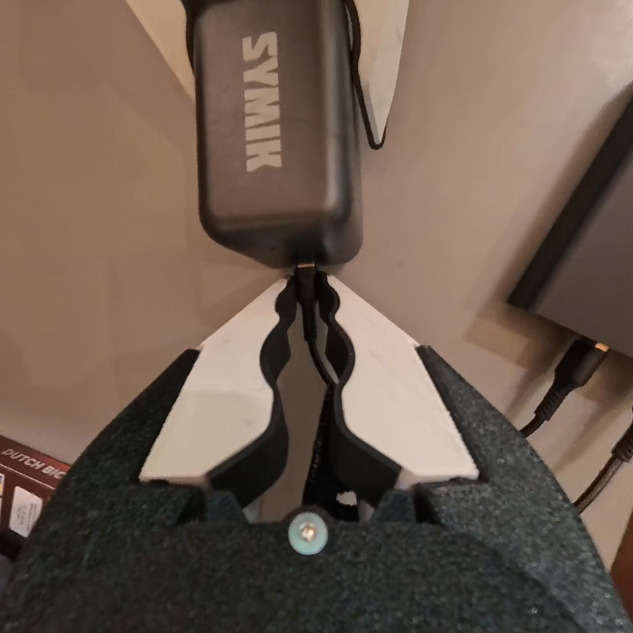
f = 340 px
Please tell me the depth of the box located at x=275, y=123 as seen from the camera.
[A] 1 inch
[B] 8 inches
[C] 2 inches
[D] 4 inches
[D] 4 inches
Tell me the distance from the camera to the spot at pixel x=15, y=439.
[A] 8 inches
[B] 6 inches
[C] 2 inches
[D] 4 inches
[A] 8 inches
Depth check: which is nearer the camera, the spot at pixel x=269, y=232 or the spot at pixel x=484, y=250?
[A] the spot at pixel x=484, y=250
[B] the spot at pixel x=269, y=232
[B] the spot at pixel x=269, y=232
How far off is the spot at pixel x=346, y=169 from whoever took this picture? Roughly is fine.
4 inches
